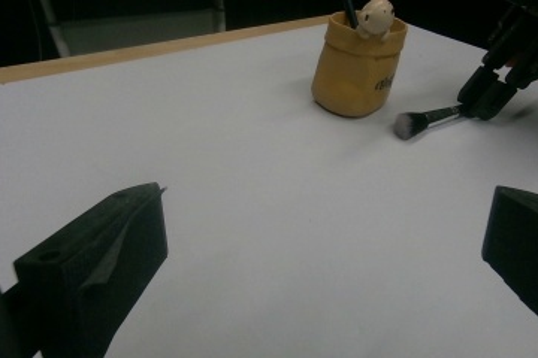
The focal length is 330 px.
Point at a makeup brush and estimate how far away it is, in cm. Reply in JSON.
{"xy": [413, 123], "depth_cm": 28.9}
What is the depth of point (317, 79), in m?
0.311
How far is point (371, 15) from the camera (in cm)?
24.8
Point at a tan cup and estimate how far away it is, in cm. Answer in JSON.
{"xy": [357, 61], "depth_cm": 27.9}
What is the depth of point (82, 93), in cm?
30.9
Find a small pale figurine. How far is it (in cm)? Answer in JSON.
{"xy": [375, 18], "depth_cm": 24.9}
